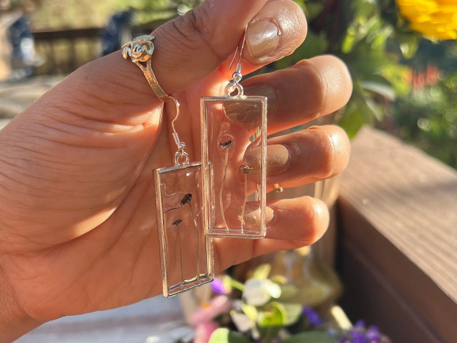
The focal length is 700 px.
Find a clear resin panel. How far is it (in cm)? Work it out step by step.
Pixel: (234, 165)
Edges: (232, 97), (237, 236)
Apparent span = sqrt((237 - 232)^2 + (236 - 97)^2) = 139 px
Real span ≈ 4.5 cm
Depth = focal length * real span / apparent span = 700 * 4.5 / 139 = 22.7 cm
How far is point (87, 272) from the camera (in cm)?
25.6
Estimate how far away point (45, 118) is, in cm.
22.3
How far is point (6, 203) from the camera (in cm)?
23.1
